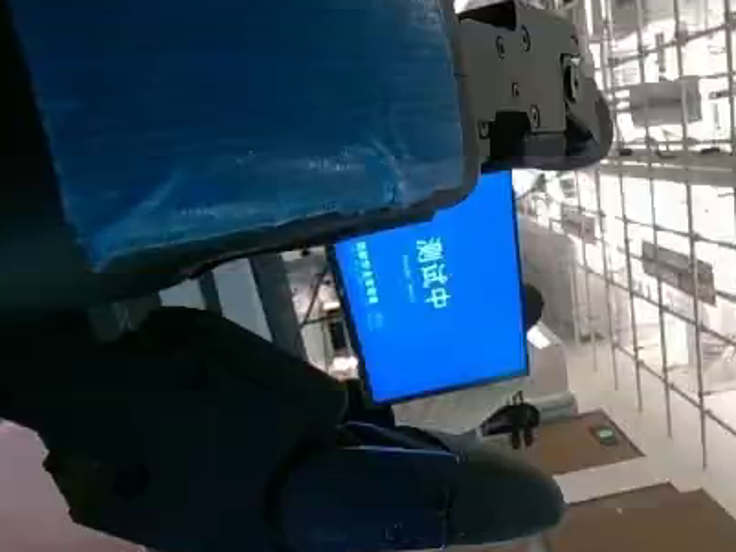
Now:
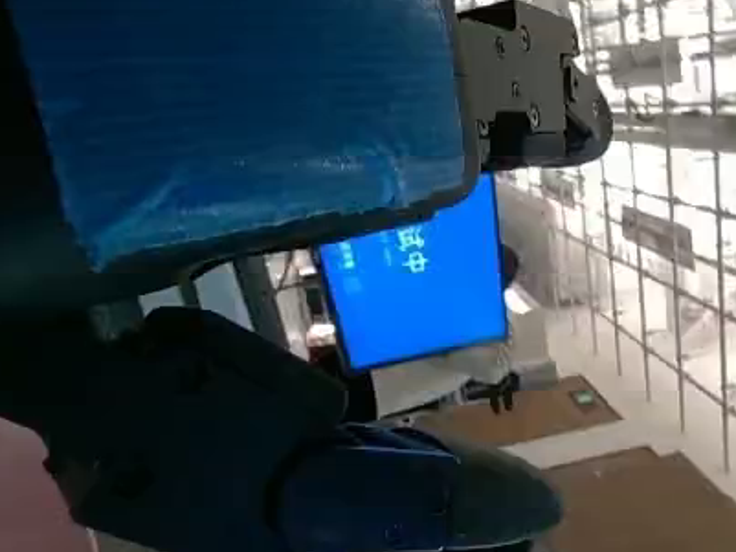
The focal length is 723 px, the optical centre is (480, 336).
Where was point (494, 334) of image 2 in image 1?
[515, 368]
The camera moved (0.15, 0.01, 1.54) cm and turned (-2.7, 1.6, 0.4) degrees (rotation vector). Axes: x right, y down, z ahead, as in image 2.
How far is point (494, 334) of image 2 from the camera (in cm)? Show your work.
Same point in image 1: (515, 368)
Lens distortion: small
Corrected for the turn = (515, 368) rotated by (2.7, -1.6, -0.4) degrees = (495, 334)
Parallax in x = 495 − 494 = 1 px, too small to triangulate
Depth by eye ≈ 154.0 cm
